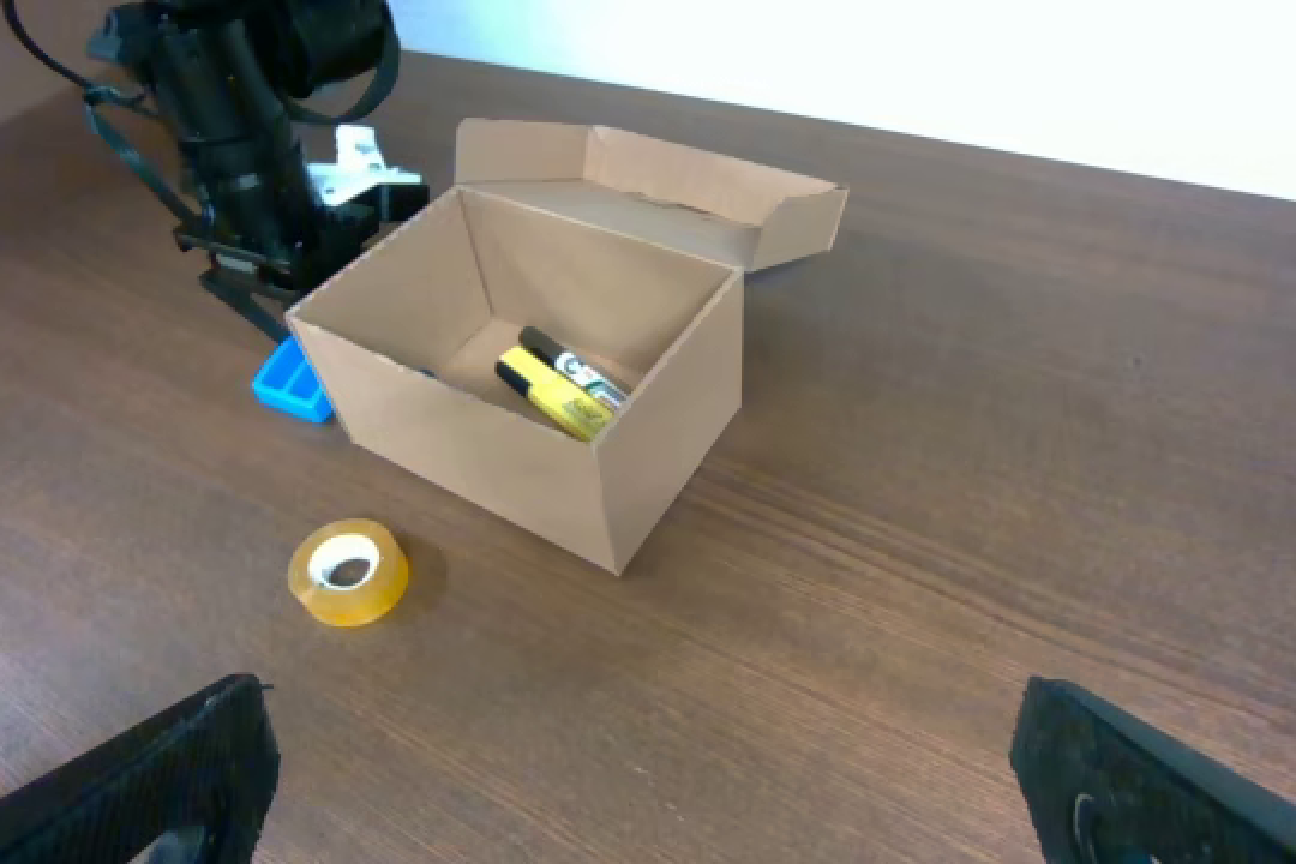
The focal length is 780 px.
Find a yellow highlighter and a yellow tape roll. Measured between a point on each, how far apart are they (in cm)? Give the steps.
Yellow highlighter: at (553, 394), depth ≈ 46.7 cm
Yellow tape roll: at (346, 541), depth ≈ 40.4 cm
Difference across the image ≈ 12.7 cm
Depth difference = 46.7 - 40.4 = 6.3 cm
Straight-line distance = sqrt(difference across the image^2 + depth difference^2) = sqrt(12.7^2 + 6.3^2) = 14.2 cm
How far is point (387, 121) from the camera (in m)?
0.75
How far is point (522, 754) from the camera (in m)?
0.34
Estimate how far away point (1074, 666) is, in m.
0.35
